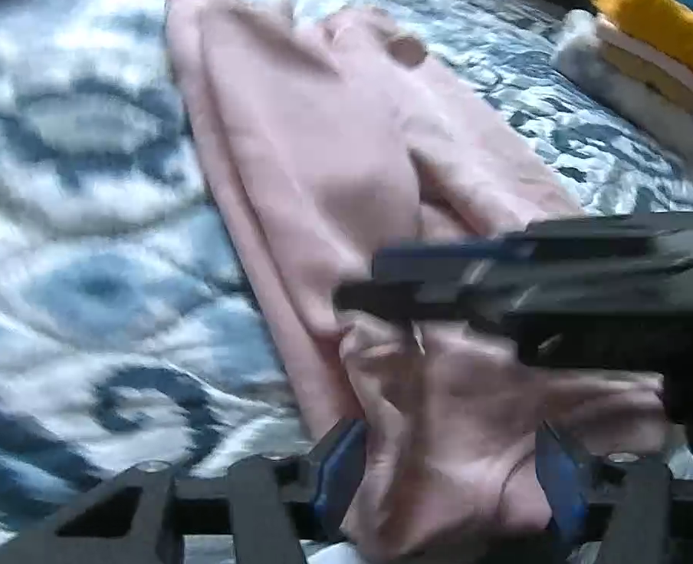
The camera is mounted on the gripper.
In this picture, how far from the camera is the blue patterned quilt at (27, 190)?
7.5 in
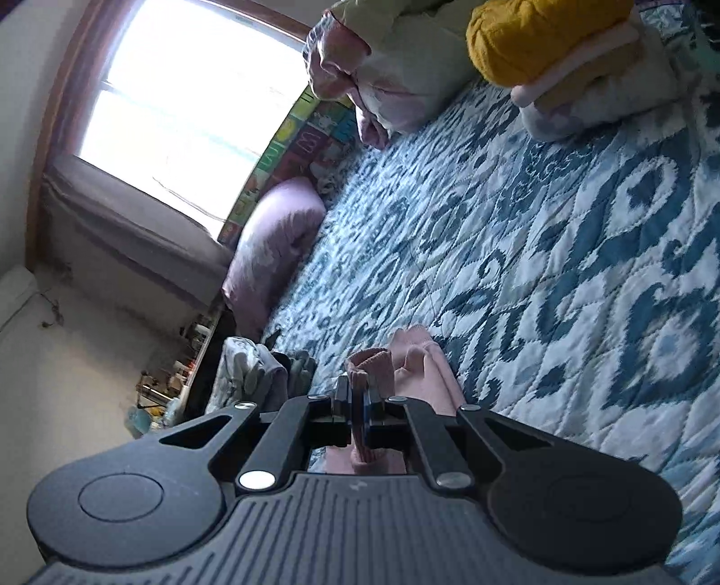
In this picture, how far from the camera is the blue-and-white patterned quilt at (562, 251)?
9.6 in
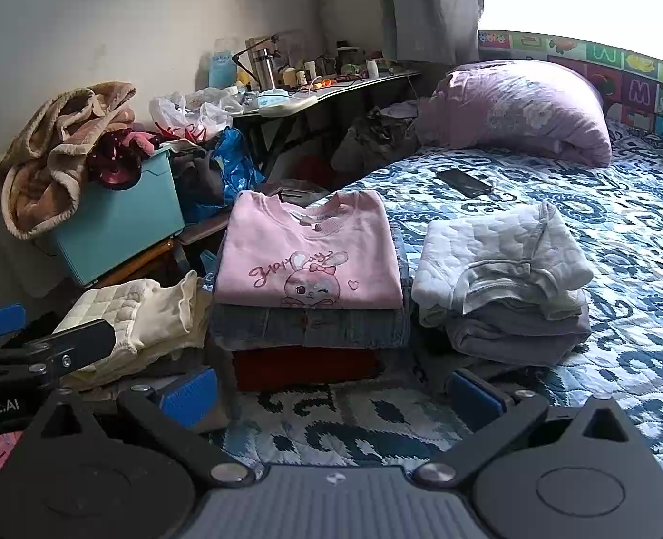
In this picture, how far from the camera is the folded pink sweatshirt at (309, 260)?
15.4 in
